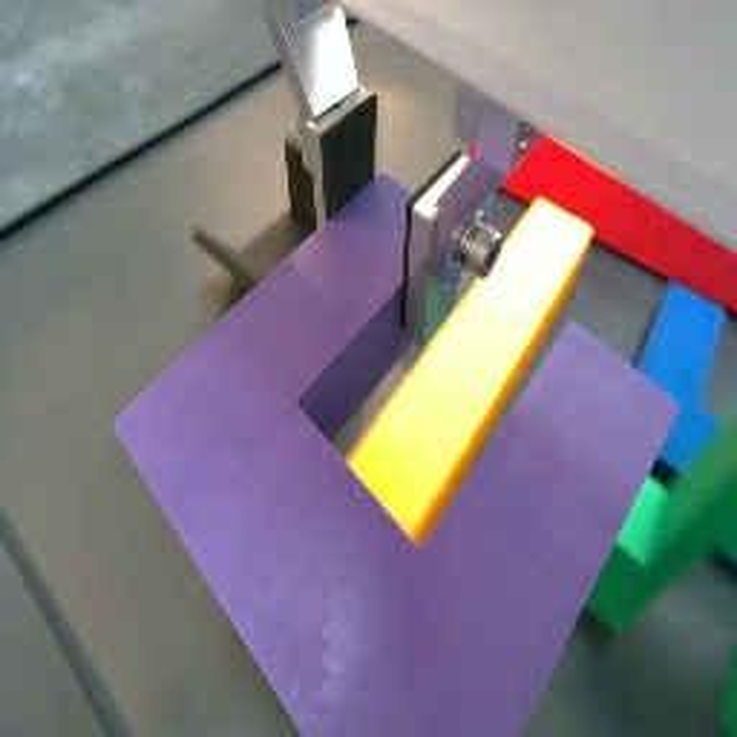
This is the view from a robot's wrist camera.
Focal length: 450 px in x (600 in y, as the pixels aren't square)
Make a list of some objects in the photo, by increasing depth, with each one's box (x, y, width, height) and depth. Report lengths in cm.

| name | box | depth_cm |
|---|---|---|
| green block | [587, 417, 150, 213] | 16.0 |
| yellow rectangular block | [348, 199, 245, 345] | 20.6 |
| blue block | [639, 282, 86, 190] | 24.0 |
| red block | [504, 138, 233, 176] | 30.8 |

